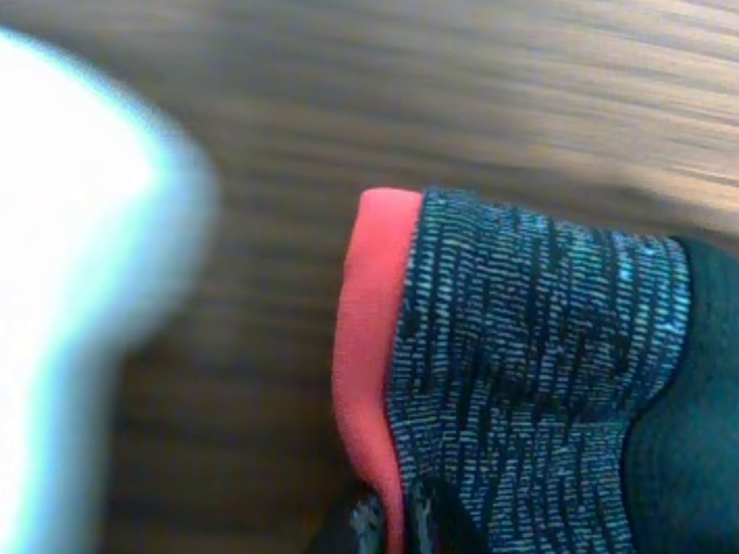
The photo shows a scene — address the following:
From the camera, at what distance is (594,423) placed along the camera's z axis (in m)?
0.107

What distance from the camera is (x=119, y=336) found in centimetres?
10.4

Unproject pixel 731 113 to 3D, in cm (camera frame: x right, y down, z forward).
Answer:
(7.0, -3.2, 12.7)

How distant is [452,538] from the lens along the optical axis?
0.238 ft

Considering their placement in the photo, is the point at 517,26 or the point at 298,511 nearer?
the point at 298,511

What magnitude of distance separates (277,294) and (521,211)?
0.041m

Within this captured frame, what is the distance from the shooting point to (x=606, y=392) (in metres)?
0.106

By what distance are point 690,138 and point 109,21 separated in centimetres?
10.5

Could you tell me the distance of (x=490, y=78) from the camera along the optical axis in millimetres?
121

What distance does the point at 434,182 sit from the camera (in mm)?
116

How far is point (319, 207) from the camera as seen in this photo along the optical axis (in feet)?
0.368

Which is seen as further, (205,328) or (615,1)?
(615,1)

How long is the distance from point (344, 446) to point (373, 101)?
58 millimetres

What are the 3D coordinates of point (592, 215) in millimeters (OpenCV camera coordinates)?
(40, -11, 119)

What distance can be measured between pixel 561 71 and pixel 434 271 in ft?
0.166

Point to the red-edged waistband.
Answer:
[538, 359]

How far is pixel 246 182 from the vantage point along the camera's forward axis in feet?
0.365

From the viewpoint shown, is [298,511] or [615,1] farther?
[615,1]
